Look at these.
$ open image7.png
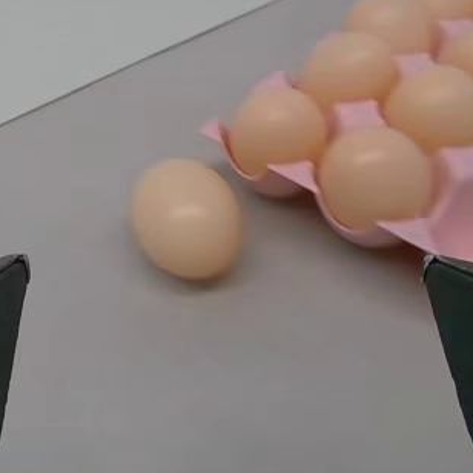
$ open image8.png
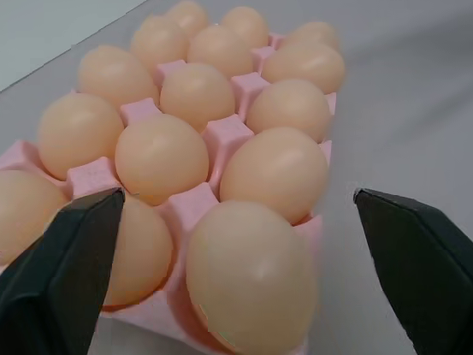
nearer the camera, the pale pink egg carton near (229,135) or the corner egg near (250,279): The corner egg.
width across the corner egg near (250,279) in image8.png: 4.1 centimetres.
